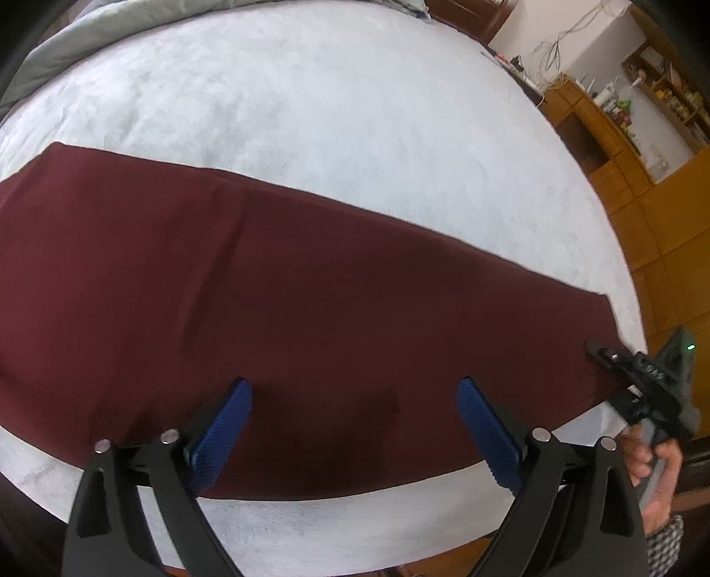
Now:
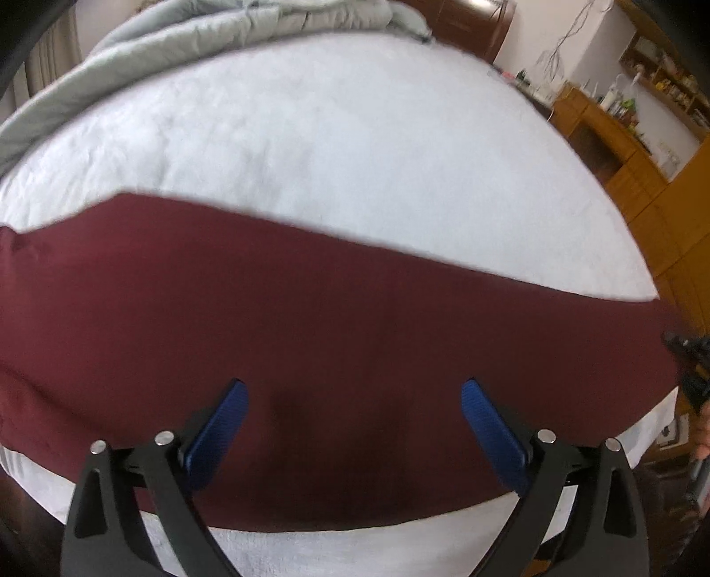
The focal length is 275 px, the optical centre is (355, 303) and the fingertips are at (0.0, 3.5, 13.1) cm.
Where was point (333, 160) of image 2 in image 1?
[306, 115]
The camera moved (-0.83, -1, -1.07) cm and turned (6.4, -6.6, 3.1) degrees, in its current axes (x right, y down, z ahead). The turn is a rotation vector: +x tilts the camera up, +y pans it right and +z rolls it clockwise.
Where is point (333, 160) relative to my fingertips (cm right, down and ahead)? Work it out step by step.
In image 1: (306, 115)
Lens distortion: too large to triangulate
Depth ≈ 25.8 cm
Right of the camera ≈ -2.3 cm
Down from the camera ≈ -15.0 cm
From the fingertips = (right, down, depth) − fingertips = (-2.3, -15.0, 25.8) − (0.0, 3.5, 13.1) = (-2.3, -18.5, 12.7) cm
If I closed now, would that point be between the fingertips? no
